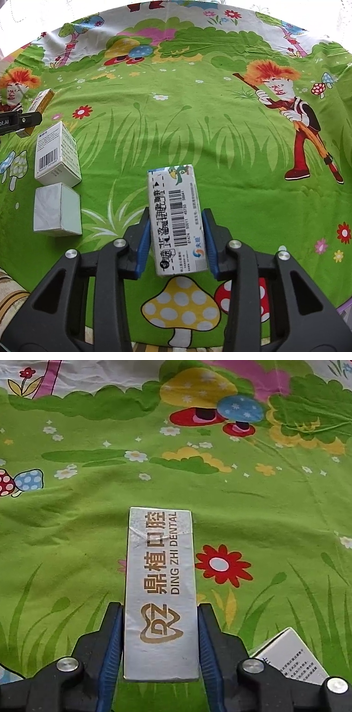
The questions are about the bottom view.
**Question:** Is the long white dental box near (160, 586) more than 1 cm wide, edge to edge?
A: Yes
B: No
**Answer:** A

